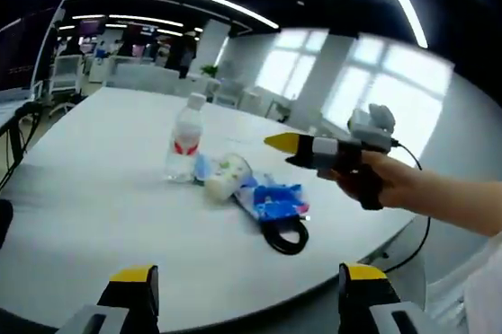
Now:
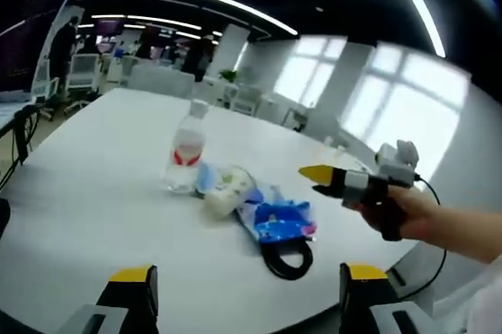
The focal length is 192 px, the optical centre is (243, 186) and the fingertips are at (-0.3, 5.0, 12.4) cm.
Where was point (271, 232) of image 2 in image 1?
[269, 212]
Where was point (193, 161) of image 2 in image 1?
[192, 150]
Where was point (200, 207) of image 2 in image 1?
[200, 193]
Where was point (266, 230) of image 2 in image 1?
[264, 210]
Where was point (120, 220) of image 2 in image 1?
[123, 210]
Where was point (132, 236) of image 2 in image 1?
[137, 224]
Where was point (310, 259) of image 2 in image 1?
[306, 236]
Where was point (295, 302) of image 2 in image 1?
[294, 275]
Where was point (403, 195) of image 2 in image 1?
[380, 161]
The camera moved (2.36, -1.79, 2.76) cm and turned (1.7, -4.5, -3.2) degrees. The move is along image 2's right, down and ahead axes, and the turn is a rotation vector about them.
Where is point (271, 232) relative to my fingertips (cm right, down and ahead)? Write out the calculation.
Match in image 1: (269, 212)
Lens distortion: too large to triangulate
Depth by eye ≈ 31.7 cm
Right of the camera ≈ 4.8 cm
Down from the camera ≈ 7.9 cm
From the fingertips = (right, down, depth) - fingertips = (4.8, 7.9, 31.7) - (-0.3, 5.0, 12.4) = (5.1, 2.9, 19.3) cm
Between the fingers? no
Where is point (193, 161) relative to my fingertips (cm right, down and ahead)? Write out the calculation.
Match in image 1: (192, 150)
Lens distortion: small
With the camera's turn undone = (192, 150) rotated by (-1.7, 4.5, 3.2) degrees = (210, 154)
Disparity in x = 210 - 193 = 17 px
Pixels from centre = 210 - 243 = -33 px
Depth = (focal length * move right - pixels from centre * move ahead) / disparity = (192 * 2.36 - (-33) * 2.76) / 17 = (453.12 - (-91.08)) / 17 = 544.2 / 17 = 32.0 cm
Right of the camera ≈ -8.5 cm
Down from the camera ≈ -4.4 cm
From the fingertips = (right, down, depth) - fingertips = (-8.5, -4.4, 32.0) - (-0.3, 5.0, 12.4) = (-8.2, -9.4, 19.6) cm
Between the fingers? no
